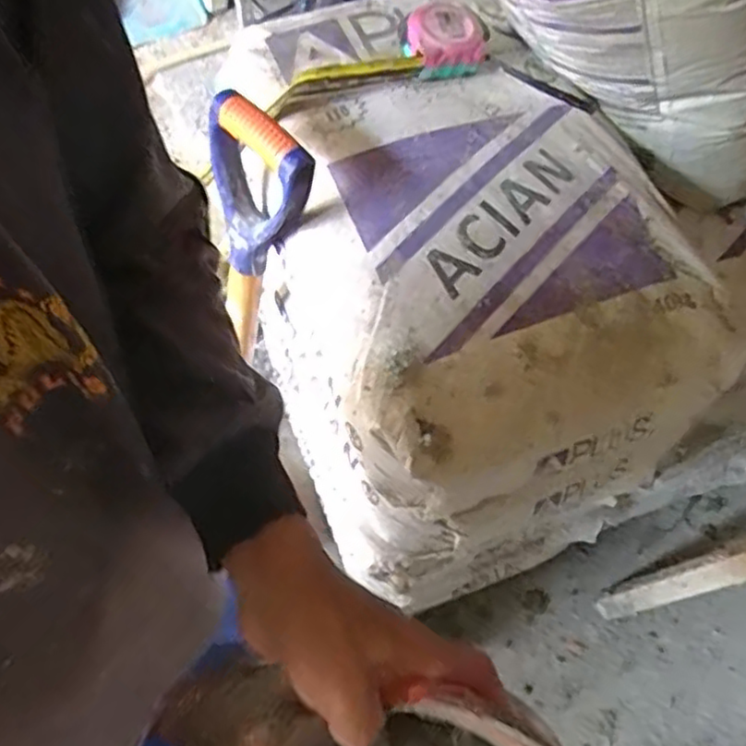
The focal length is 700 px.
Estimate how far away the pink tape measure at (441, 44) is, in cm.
70.8
